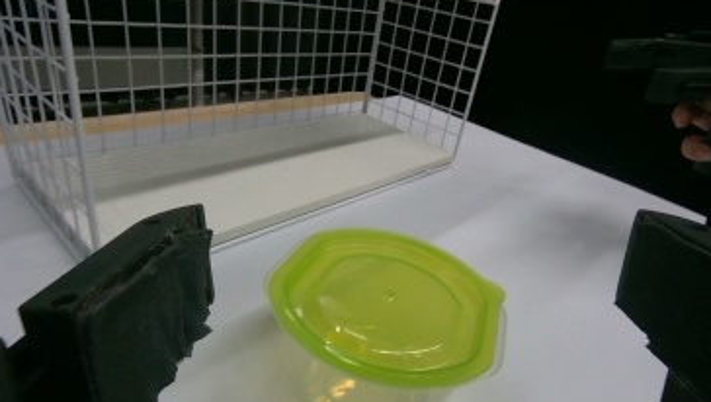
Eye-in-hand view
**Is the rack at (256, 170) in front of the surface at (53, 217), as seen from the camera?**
No

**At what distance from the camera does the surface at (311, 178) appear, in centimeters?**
About 39.5 centimeters

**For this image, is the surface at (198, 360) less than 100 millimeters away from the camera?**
No

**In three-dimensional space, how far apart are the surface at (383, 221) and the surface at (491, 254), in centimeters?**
About 9.7 centimeters

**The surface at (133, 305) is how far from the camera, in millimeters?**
About 66 millimeters

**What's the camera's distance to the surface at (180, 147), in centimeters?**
About 40.2 centimeters

